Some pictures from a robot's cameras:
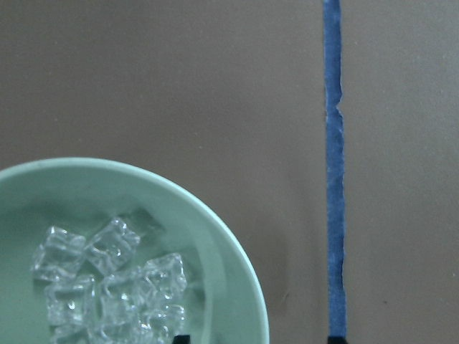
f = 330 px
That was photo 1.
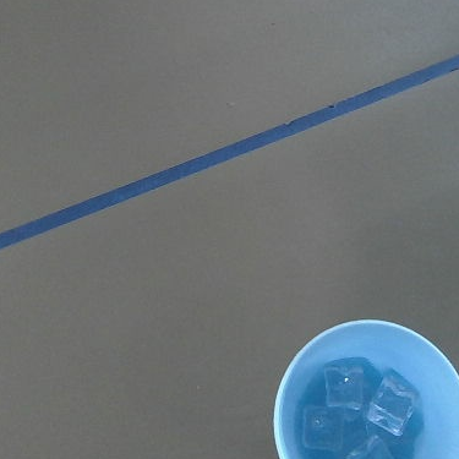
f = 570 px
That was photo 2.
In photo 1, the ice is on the left.
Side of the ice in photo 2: right.
